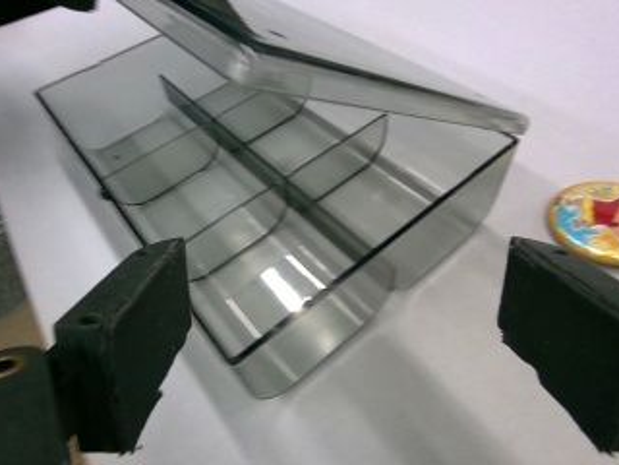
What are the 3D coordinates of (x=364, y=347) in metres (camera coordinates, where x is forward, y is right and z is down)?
(0.151, 0.020, 0.041)

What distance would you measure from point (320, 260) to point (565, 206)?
105 mm

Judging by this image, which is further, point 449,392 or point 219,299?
point 219,299

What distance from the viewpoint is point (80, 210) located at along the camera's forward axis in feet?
0.696

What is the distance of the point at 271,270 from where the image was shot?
0.575 feet

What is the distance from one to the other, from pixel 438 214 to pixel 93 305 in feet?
0.343

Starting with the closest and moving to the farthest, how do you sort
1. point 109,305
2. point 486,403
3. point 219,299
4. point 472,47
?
1. point 109,305
2. point 486,403
3. point 219,299
4. point 472,47

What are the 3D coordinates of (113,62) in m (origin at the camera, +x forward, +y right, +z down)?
(0.218, -0.103, -0.088)

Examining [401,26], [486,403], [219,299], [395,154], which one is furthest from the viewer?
[401,26]

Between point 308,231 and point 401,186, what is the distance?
0.163 ft

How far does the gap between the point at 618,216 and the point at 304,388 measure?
0.140 metres

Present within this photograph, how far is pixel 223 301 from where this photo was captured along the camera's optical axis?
0.168 meters

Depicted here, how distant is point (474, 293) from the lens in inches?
6.28

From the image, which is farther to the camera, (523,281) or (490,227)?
(490,227)

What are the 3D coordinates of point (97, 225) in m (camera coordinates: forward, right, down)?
(0.204, -0.103, -0.003)

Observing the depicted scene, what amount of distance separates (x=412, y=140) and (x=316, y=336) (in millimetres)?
127

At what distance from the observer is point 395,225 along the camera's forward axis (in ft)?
0.601

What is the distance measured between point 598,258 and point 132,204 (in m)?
0.205

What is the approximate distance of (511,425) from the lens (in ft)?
0.428

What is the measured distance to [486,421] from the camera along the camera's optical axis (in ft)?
0.432

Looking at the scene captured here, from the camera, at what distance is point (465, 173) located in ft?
0.644

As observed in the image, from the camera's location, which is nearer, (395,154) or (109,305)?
(109,305)

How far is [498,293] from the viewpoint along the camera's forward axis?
0.521 ft
